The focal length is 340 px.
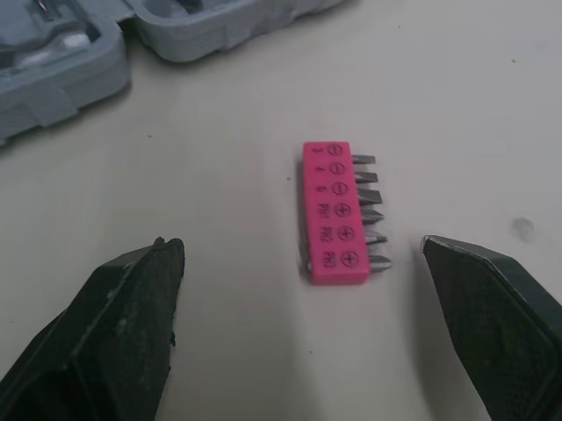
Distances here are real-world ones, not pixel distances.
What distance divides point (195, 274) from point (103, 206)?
38mm

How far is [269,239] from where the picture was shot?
104mm

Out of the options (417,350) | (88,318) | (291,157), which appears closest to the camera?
(88,318)

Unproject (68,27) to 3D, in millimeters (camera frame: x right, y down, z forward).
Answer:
(-72, -62, 118)

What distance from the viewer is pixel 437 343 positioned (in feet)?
0.303

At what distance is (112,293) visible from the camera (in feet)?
0.204

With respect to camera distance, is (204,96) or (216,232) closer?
(216,232)

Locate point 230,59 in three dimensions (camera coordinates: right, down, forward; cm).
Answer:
(-2.0, -6.0, 13.7)

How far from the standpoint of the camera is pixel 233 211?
10.8 cm

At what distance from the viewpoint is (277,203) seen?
10.9cm

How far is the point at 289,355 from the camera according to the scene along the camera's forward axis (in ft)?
0.299

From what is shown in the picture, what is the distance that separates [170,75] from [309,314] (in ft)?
0.335

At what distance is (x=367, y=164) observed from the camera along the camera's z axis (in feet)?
0.374

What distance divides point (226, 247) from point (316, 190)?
0.031 meters

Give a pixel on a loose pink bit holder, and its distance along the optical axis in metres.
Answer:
(333, 214), 0.098 metres

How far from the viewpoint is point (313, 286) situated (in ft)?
0.324

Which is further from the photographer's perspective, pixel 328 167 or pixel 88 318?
pixel 328 167
